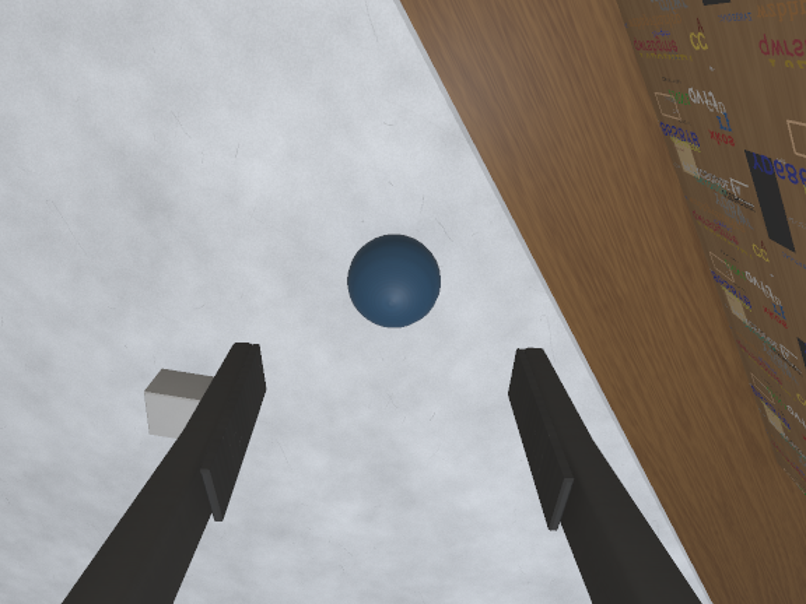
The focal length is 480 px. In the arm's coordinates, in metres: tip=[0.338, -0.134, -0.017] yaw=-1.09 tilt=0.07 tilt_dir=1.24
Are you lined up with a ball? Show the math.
Ball: pixel (393, 281)
Spot straight below the gripper: (396, 263)
Error right in the picture ≈ 0.000 m
Error up in the picture ≈ -0.007 m
Picture right, in the arm's axes = (cos(yaw), sin(yaw)) = (cos(-1.09), sin(-1.09)) = (0.462, -0.887)
Picture up, in the arm's axes = (-sin(yaw), cos(yaw)) = (0.887, 0.462)
Move = error right * picture right + error up * picture up = 0.000 * (0.462, -0.887) + (-0.007) * (0.887, 0.462) = (-0.006, -0.003) m
Goal = tip + move = (0.338, -0.134) + (-0.006, -0.003) = (0.332, -0.137) m
Distance to move = sqrt((-0.006)^2 + (-0.003)^2) = 0.007 m
Lined up (within 0.02 m)? 0.007 < 0.02, so yes
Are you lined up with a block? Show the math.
Block: pixel (172, 400)
Spot straight below the gripper: (396, 263)
Error right in the picture ≈ -0.112 m
Error up in the picture ≈ -0.086 m
Picture right, in the arm's axes = (cos(yaw), sin(yaw)) = (cos(-1.09), sin(-1.09)) = (0.462, -0.887)
Picture up, in the arm's axes = (-sin(yaw), cos(yaw)) = (0.887, 0.462)
Move = error right * picture right + error up * picture up = -0.112 * (0.462, -0.887) + (-0.086) * (0.887, 0.462) = (-0.128, 0.060) m
Goal = tip + move = (0.338, -0.134) + (-0.128, 0.060) = (0.210, -0.074) m
Distance to move = sqrt((-0.128)^2 + 0.060^2) = 0.141 m
Lined up (within 0.02 m)? 0.141 >= 0.02, so no
